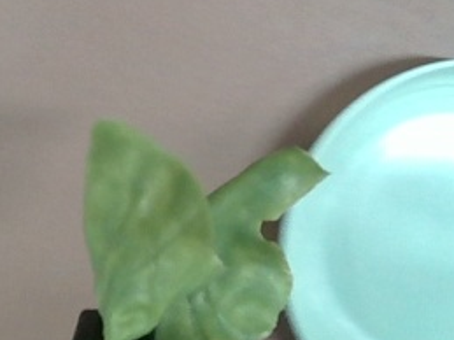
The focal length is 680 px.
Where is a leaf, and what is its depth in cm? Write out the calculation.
Location: (148, 225)
Edges: (87, 246), (212, 226)
Apparent span = √((212 - 87)² + (246 - 226)²) = 127 px
Real span ≈ 2.9 cm
Distance = focal length · real span / apparent span = 680 · 2.9 / 127 = 15.5 cm
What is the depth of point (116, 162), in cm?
15.5
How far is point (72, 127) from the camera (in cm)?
35.6
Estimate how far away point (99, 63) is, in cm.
35.4
